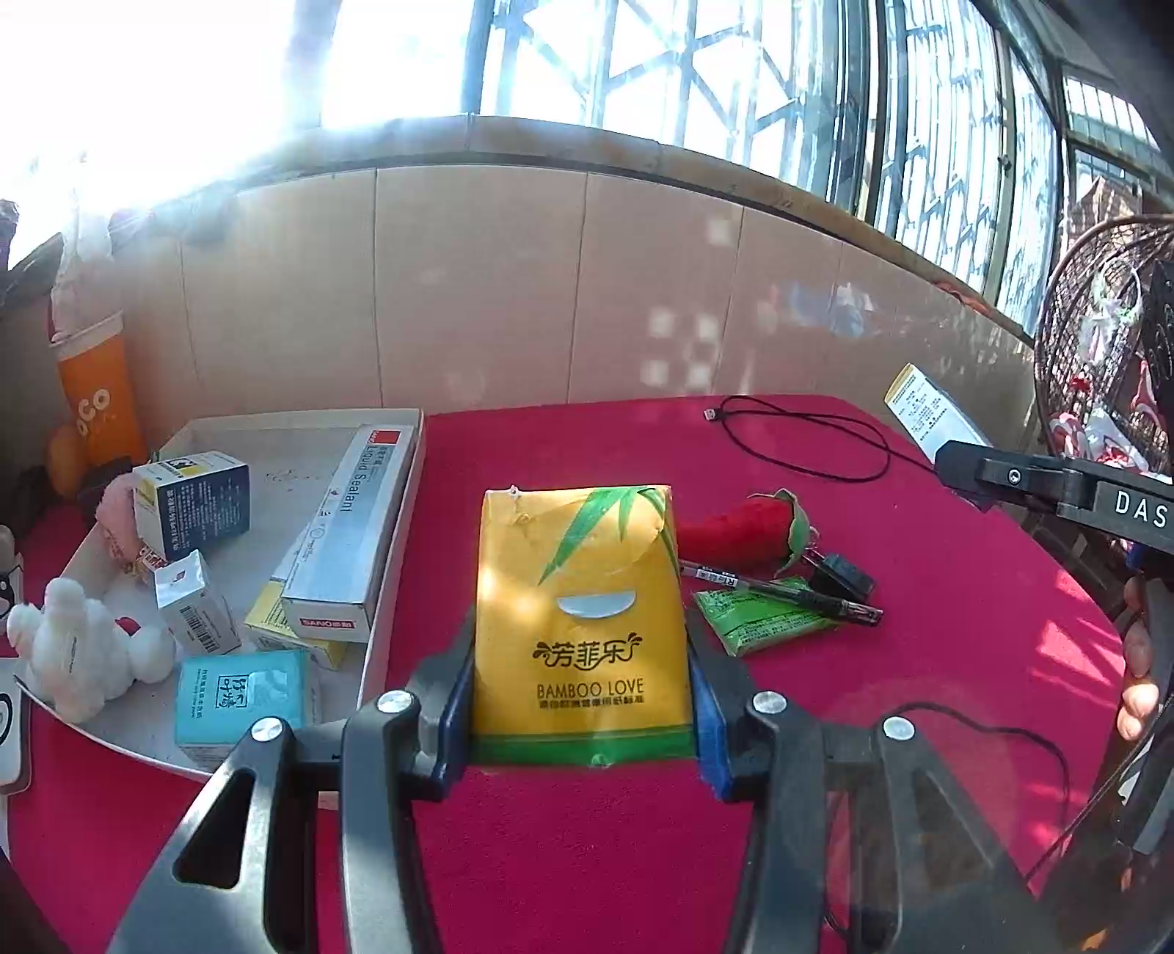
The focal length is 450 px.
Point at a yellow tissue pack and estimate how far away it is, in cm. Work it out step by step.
Location: (580, 617)
Edge pixels: (475, 628), (684, 624)
Apparent size = √((684 − 475)² + (628 − 624)²) = 209 px
Real size ≈ 4.7 cm
Distance from the camera = focal length × real size ÷ apparent size = 450 × 4.7 ÷ 209 = 10.1 cm
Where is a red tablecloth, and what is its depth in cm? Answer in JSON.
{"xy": [918, 588], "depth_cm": 28.1}
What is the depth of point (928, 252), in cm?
86.5
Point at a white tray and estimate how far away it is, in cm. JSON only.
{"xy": [400, 514], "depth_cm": 24.9}
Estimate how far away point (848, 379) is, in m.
0.647
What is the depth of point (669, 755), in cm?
8.2
